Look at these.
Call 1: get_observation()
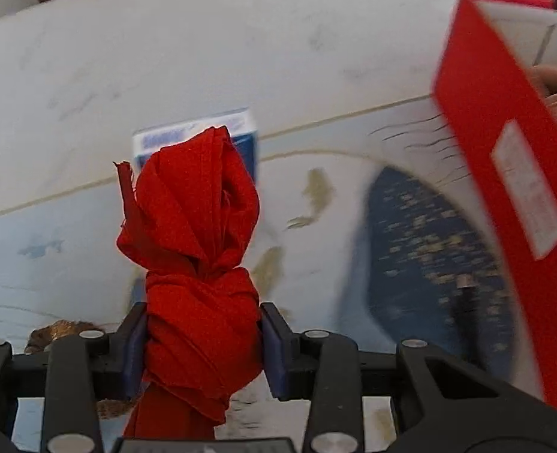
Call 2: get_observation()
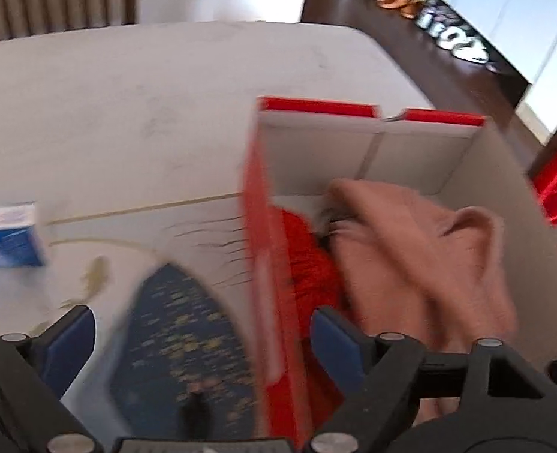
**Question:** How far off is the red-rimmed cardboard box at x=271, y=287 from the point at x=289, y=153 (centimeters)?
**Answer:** In the real scene, the point at x=289, y=153 and the red-rimmed cardboard box at x=271, y=287 are separated by 12.3 centimetres, point to point.

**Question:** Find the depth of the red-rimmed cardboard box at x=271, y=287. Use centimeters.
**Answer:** The camera depth at the red-rimmed cardboard box at x=271, y=287 is 26.3 centimetres.

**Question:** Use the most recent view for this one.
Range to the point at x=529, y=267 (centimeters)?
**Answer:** The point at x=529, y=267 has a depth from the camera of 31.8 centimetres.

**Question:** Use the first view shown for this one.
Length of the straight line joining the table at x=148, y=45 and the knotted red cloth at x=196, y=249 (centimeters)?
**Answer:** A straight line from the table at x=148, y=45 to the knotted red cloth at x=196, y=249 would be 32.7 centimetres long.

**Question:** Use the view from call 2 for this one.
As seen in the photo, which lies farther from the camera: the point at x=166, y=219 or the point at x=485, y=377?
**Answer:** Comparing the point at x=166, y=219 with the point at x=485, y=377, the object at greater depth is the point at x=166, y=219.

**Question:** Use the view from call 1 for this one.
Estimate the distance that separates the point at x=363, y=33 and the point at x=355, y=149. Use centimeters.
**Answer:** The point at x=363, y=33 and the point at x=355, y=149 sit about 15.2 centimetres from each other.

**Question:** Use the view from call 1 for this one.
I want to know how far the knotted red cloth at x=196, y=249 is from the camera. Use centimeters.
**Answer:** The camera's distance to the knotted red cloth at x=196, y=249 comes out to 13.0 centimetres.

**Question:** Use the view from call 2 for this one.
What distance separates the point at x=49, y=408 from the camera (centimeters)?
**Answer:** The point at x=49, y=408 lies at roughly 6.5 centimetres from the camera.

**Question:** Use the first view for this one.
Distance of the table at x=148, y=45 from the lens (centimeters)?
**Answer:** The table at x=148, y=45 is at a depth of 38.8 centimetres.

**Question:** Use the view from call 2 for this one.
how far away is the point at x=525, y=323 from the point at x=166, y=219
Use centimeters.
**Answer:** Measured point to point, the point at x=166, y=219 and the point at x=525, y=323 are 31.0 centimetres apart.

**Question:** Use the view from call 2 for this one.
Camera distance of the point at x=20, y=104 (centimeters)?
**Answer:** The camera's distance to the point at x=20, y=104 comes out to 40.6 centimetres.

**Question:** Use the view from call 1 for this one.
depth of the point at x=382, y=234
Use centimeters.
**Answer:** Measured from the camera, the point at x=382, y=234 is 29.1 centimetres away.

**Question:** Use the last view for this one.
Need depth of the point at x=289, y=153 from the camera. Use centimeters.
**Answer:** The camera is separated from the point at x=289, y=153 by 34.5 centimetres.

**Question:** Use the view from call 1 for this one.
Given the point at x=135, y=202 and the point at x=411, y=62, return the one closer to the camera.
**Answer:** In the comparison between the point at x=135, y=202 and the point at x=411, y=62, the closer to the camera is the point at x=135, y=202.

